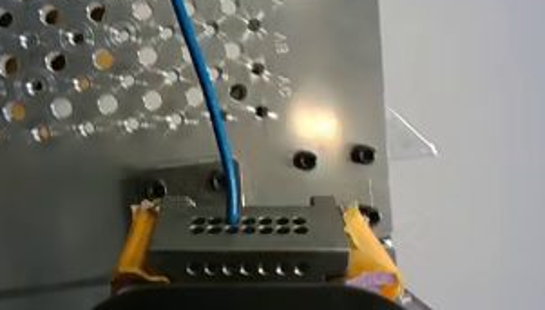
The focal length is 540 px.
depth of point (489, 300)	334 millimeters
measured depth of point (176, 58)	247 millimeters
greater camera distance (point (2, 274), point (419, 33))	point (419, 33)
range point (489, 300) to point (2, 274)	269 millimeters
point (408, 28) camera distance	293 millimeters
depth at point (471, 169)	314 millimeters
